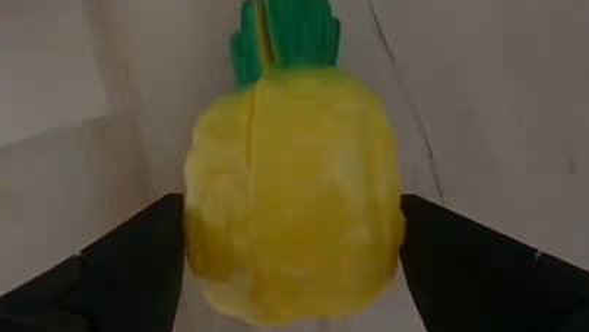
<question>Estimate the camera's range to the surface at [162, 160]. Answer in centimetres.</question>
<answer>12.8 centimetres</answer>
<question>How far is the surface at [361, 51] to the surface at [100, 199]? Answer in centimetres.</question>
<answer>8.3 centimetres</answer>
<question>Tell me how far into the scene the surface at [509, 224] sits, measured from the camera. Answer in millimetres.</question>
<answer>139 millimetres</answer>
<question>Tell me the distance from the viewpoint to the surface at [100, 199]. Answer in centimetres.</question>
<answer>12.6 centimetres</answer>
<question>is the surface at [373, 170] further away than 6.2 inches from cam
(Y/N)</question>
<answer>N</answer>
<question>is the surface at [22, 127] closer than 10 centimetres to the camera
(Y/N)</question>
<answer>N</answer>
